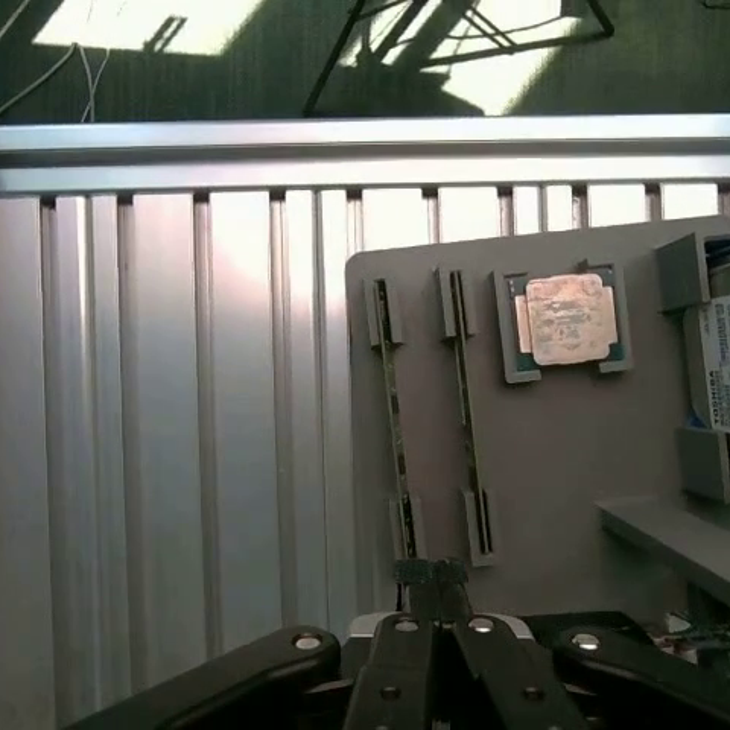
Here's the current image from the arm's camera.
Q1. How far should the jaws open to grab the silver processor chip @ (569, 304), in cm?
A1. 4.2 centimetres

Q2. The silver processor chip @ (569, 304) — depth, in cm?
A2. 29.6 centimetres

